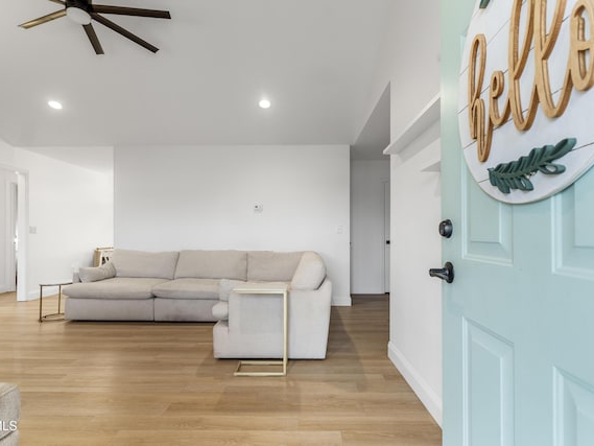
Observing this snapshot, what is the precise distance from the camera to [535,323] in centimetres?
63

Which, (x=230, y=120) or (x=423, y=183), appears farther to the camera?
(x=230, y=120)

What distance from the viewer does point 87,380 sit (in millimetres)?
2354

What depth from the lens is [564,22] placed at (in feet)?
1.78

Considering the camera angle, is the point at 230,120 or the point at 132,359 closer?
the point at 132,359

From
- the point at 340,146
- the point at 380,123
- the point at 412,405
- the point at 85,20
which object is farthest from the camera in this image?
the point at 340,146

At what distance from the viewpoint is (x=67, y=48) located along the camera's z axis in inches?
132

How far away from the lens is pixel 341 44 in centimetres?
317

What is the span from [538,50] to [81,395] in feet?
9.56

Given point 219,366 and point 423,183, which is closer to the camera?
point 423,183

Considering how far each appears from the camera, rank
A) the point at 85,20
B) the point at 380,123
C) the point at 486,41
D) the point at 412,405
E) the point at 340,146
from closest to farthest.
the point at 486,41 < the point at 412,405 < the point at 85,20 < the point at 380,123 < the point at 340,146

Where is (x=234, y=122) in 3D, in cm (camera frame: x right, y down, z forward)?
(-88, -140, 435)

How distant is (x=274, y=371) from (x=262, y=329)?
35 centimetres

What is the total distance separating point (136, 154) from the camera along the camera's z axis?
4.87 meters

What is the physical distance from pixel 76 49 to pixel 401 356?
445cm

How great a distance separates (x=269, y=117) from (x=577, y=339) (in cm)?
413

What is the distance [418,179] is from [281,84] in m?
2.28

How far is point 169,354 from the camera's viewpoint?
2.85 metres

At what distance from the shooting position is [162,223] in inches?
192

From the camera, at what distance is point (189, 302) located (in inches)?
150

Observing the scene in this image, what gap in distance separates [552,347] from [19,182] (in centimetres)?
667

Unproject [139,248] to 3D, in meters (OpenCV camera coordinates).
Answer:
(-2.47, 0.39, 4.86)

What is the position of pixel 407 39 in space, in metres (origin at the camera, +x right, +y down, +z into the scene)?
(0.82, -1.36, 2.30)
